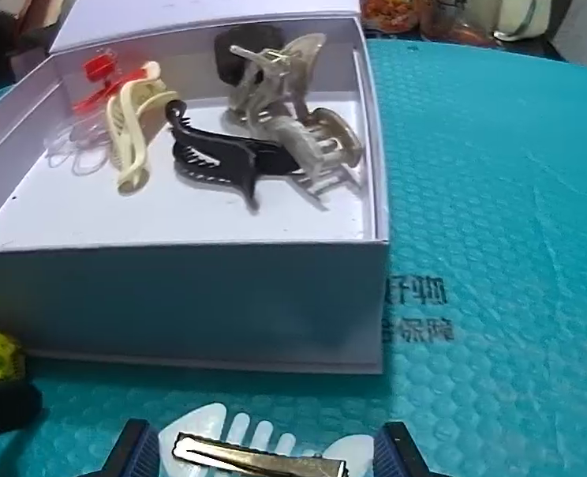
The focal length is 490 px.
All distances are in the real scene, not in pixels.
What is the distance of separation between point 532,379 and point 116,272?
0.145 metres

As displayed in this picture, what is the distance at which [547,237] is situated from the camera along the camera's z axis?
206 millimetres

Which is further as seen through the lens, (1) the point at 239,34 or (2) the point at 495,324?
(1) the point at 239,34

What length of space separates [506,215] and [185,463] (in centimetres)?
18.1

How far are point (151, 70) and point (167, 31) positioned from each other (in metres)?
0.030

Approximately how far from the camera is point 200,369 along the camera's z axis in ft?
0.542

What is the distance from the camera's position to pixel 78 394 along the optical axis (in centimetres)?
15.9

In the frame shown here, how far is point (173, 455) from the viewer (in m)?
0.110

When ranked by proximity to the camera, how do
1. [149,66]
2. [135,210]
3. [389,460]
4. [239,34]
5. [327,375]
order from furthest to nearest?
[149,66], [239,34], [135,210], [327,375], [389,460]

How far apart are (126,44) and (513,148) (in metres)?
0.257

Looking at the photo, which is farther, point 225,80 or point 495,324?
point 225,80

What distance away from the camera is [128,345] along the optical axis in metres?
0.164

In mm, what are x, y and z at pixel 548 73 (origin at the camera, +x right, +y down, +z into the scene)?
(201, -136, 333)

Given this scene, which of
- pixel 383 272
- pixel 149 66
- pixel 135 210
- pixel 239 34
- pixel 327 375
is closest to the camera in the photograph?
pixel 383 272

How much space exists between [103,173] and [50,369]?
13.7 centimetres

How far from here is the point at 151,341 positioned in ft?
0.529

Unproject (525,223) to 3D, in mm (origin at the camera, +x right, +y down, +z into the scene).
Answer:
(110, -10, 214)

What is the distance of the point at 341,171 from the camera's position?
0.813 feet

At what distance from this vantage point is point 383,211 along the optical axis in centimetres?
13.7

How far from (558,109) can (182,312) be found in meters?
0.284

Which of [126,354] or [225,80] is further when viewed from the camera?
[225,80]

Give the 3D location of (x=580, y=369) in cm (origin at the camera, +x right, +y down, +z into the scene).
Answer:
(10.7, 4.5, 15.3)

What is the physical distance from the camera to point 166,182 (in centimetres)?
25.4
